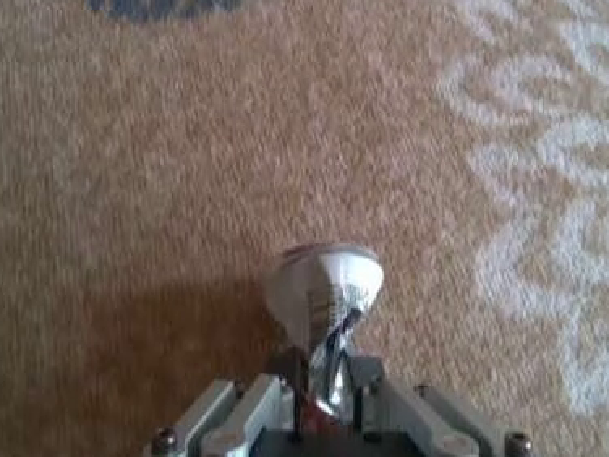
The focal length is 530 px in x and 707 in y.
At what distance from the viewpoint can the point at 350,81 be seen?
306mm

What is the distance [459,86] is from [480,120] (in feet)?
0.07

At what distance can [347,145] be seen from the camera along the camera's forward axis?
0.29m

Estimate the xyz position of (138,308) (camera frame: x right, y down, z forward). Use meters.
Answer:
(-0.078, 0.028, 0.246)

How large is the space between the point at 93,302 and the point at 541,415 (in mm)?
214

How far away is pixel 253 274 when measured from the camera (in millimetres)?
259

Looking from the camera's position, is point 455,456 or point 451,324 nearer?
point 455,456

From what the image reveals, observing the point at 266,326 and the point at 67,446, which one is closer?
the point at 67,446

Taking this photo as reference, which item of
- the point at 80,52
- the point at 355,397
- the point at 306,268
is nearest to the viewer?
the point at 355,397

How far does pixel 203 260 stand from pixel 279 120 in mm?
74

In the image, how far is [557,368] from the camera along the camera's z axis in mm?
260

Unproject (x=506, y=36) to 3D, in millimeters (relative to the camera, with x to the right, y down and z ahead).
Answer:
(128, -92, 332)

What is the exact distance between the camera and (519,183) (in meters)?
0.29

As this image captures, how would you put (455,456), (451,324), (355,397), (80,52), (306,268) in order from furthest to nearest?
(80,52) → (451,324) → (306,268) → (355,397) → (455,456)

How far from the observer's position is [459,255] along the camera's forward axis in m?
0.28

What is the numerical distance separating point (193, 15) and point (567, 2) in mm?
247

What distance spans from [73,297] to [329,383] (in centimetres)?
13.2

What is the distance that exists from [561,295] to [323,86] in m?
0.15

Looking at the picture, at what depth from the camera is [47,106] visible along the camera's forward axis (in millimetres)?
277

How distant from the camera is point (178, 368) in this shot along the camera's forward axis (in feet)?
0.78

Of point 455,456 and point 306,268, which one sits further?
point 306,268

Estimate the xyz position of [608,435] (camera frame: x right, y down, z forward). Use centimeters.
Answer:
(14.2, 7.2, 25.1)

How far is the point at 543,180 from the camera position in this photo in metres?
0.30
